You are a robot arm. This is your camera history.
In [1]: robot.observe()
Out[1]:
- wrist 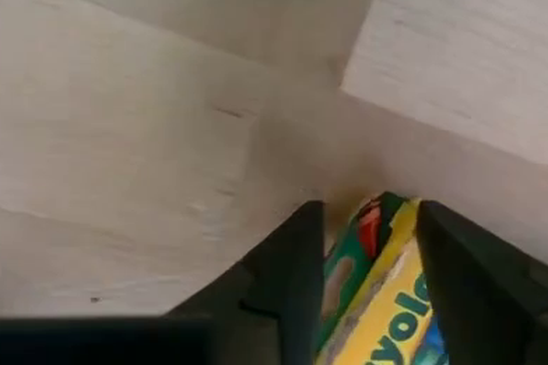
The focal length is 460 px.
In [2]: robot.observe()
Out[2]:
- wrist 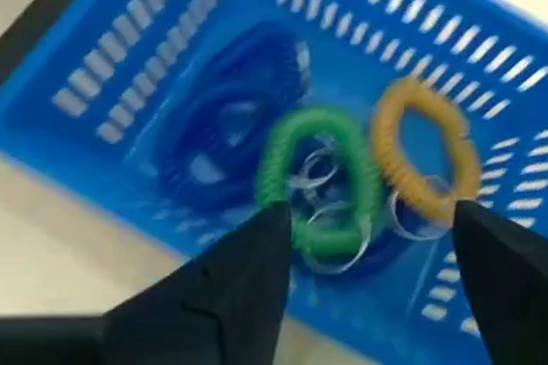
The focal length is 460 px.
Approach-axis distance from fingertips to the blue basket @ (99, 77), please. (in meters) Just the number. 0.042
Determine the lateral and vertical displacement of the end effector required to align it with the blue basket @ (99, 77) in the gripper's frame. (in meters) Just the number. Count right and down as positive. (-0.083, -0.026)
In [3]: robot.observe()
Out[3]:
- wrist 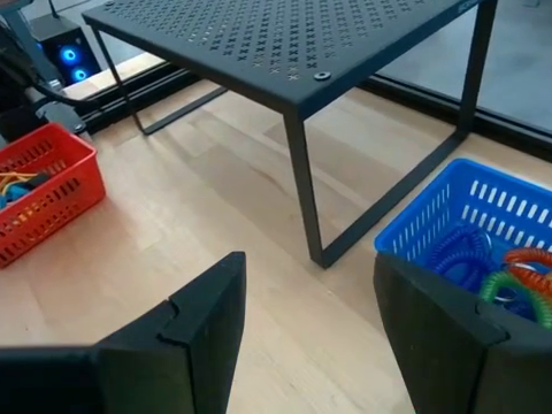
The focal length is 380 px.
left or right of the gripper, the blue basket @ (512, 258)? right
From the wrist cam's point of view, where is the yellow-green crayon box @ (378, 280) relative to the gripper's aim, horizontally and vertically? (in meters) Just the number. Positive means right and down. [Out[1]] (-0.001, 0.011)
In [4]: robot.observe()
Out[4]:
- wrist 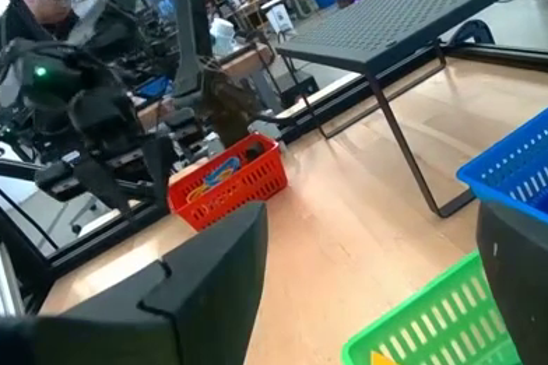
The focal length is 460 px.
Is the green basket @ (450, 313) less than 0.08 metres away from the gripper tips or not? no
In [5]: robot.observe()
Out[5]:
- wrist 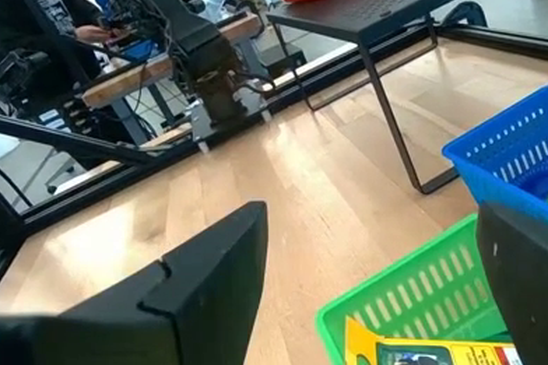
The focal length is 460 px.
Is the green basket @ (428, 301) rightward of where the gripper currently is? yes
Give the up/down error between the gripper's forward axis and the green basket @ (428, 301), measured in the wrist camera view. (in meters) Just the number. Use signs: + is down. 0.117
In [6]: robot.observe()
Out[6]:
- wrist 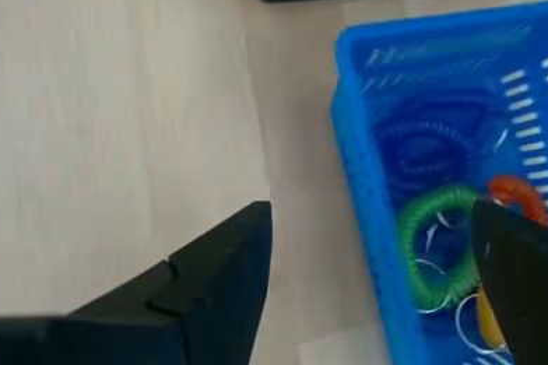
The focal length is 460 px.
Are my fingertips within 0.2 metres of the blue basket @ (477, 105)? yes
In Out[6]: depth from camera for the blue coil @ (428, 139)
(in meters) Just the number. 0.201
